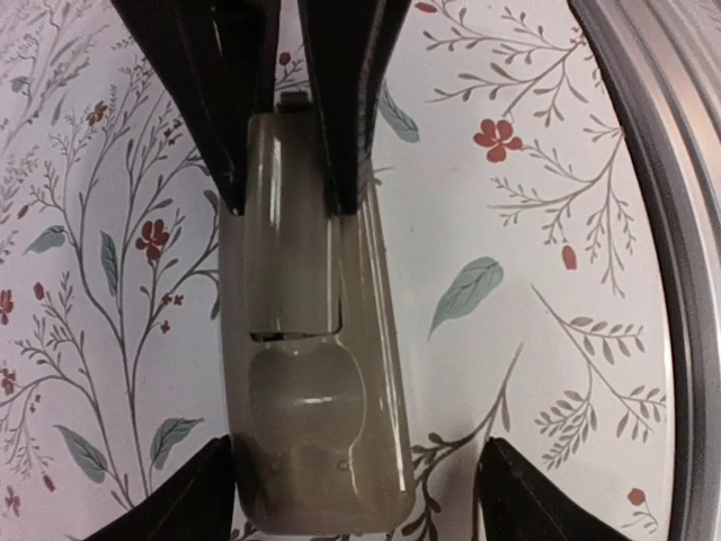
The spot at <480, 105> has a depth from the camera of 13.2 cm.
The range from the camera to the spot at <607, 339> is 10.6 cm.
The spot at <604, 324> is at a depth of 10.7 cm.
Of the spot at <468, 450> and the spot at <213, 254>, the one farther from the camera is the spot at <213, 254>.
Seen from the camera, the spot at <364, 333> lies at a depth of 9.3 cm.
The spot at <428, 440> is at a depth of 10.4 cm.
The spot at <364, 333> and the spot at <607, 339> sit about 8.1 cm from each other.
